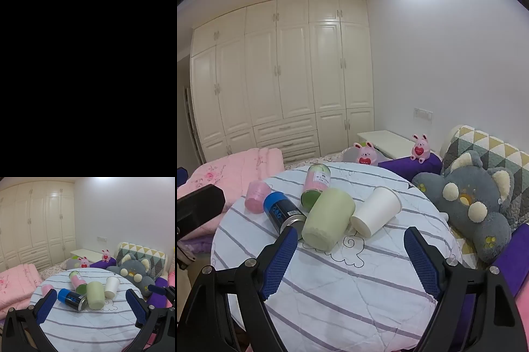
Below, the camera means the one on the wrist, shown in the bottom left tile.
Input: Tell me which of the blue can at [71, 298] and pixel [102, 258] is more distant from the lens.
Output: pixel [102, 258]
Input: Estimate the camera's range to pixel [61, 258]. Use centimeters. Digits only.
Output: 216.9
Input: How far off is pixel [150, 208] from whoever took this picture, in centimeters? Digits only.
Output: 65.8
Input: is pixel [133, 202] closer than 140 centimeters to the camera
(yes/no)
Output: Yes
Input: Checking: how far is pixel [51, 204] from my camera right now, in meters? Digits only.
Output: 1.480
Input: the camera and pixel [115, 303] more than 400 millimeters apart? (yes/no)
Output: No
